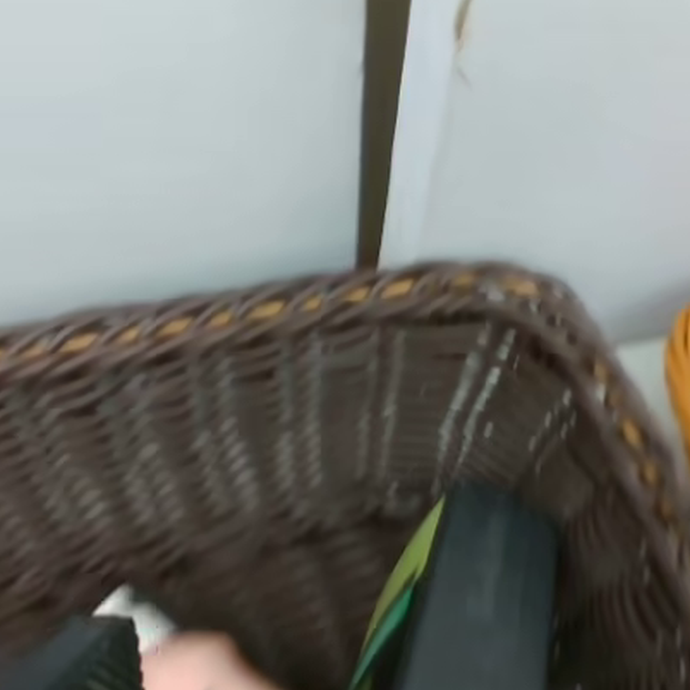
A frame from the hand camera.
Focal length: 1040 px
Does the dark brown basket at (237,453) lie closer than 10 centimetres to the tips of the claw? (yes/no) no
